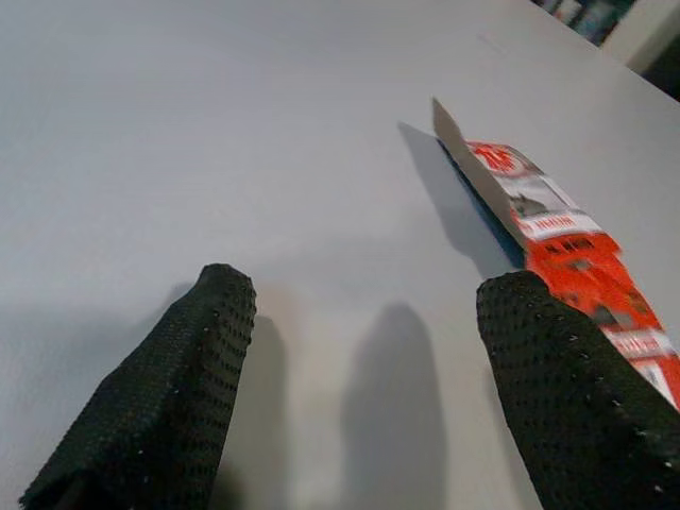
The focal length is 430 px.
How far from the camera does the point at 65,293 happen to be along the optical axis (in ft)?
0.306

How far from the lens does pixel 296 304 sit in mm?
112

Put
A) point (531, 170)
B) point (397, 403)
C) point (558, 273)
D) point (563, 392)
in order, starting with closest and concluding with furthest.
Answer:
point (563, 392)
point (397, 403)
point (558, 273)
point (531, 170)

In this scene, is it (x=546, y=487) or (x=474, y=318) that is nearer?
(x=546, y=487)

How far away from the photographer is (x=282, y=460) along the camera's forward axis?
0.087 m

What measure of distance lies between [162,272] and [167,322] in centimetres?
3.7

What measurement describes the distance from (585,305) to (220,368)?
10.9 cm

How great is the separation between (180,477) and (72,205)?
0.254ft

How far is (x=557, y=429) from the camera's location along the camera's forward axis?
0.067 meters

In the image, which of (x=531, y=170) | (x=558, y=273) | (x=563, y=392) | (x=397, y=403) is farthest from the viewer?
(x=531, y=170)

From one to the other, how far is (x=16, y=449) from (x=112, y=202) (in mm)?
61

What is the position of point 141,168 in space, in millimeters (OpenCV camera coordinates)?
(-56, -24, 123)

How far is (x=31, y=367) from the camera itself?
0.269 feet

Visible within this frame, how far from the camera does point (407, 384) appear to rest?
0.354 feet

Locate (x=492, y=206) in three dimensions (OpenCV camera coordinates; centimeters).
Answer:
(5.8, -1.7, 16.2)

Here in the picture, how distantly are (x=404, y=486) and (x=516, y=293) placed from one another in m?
0.048

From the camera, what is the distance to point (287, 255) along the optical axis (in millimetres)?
121

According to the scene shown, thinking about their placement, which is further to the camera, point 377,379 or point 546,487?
point 377,379

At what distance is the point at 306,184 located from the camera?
142 mm

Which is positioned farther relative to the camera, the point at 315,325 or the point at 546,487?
the point at 315,325

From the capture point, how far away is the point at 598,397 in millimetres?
60

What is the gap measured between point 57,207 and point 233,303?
2.26 inches

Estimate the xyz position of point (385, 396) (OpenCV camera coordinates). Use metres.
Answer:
(0.011, 0.035, 0.104)
